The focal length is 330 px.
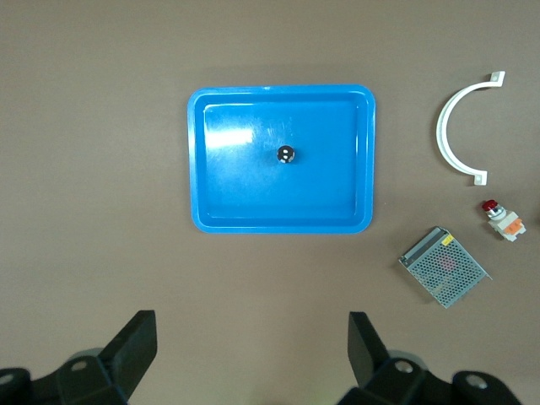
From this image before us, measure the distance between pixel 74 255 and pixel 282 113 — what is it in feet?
1.665

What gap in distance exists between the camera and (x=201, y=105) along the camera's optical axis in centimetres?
59.8

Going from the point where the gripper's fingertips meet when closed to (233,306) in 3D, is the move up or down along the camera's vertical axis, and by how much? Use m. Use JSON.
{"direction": "down", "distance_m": 0.143}

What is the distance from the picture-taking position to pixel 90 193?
64.6cm

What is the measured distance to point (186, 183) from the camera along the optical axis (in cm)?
63.4

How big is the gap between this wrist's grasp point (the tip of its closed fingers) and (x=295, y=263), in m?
0.488

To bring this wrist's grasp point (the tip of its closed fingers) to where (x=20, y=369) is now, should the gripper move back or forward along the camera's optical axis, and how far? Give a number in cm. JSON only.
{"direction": "back", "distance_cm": 6.2}

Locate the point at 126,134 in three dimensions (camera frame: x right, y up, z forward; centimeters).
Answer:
(-28.2, 13.8, 62.6)

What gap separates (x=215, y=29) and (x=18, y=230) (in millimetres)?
563

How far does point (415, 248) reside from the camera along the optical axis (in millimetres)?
618

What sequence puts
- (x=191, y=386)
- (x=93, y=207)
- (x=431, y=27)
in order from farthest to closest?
(x=191, y=386) > (x=93, y=207) > (x=431, y=27)

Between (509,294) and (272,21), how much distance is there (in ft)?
2.260

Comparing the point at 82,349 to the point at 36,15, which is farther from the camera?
the point at 82,349

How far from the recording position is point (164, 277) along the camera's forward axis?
664 mm

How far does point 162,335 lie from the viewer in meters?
0.683

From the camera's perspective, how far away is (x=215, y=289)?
0.662m

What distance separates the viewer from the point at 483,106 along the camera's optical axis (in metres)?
0.587

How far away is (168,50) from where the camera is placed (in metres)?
0.600

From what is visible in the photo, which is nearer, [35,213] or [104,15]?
[104,15]

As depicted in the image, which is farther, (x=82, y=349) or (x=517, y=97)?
(x=82, y=349)

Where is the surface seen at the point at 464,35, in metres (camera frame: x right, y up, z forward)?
(0.339, 0.301, 0.572)

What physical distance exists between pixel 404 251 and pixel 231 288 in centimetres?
34.9

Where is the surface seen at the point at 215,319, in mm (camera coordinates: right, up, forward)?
(-117, -233, 671)

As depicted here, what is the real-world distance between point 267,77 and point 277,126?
0.295 feet

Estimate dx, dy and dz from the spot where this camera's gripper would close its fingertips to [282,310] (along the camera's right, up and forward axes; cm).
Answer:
(3.0, -14.8, 49.8)

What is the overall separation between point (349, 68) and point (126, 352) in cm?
59.2

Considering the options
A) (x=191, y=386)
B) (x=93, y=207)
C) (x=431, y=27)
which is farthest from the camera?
(x=191, y=386)
